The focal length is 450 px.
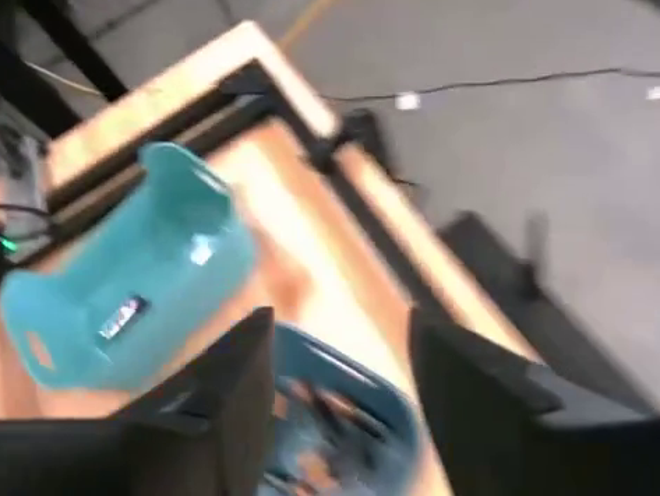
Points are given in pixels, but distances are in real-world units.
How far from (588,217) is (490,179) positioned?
27.5cm

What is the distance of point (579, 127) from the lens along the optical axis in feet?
4.451

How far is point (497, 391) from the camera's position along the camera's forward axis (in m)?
0.069

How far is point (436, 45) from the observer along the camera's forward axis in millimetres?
1662

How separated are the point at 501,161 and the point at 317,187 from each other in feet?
3.614

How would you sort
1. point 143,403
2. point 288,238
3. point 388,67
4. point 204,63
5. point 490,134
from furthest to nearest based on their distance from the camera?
point 388,67, point 490,134, point 204,63, point 288,238, point 143,403

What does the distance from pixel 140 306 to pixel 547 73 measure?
1.495 meters

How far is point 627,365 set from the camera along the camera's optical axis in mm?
1068

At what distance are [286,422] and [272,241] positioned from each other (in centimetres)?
16.2

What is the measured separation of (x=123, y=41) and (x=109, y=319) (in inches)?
90.15

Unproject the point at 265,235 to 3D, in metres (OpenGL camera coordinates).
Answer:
(-0.060, 0.012, -0.421)

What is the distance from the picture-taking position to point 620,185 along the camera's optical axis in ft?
4.108

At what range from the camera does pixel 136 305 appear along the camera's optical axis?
41.9 centimetres

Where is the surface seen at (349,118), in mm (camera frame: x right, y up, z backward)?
(17, 118, -417)

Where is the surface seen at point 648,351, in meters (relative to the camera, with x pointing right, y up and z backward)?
(0.725, -0.236, -1.069)

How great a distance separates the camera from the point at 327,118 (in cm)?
45.4

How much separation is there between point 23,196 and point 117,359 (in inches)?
11.57

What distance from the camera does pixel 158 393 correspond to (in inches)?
2.50

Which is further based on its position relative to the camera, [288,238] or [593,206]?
[593,206]

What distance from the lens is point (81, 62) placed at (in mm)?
1225

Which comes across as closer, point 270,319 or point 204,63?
point 270,319

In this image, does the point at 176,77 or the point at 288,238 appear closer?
the point at 288,238

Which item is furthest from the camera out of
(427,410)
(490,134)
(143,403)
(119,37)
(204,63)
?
(119,37)
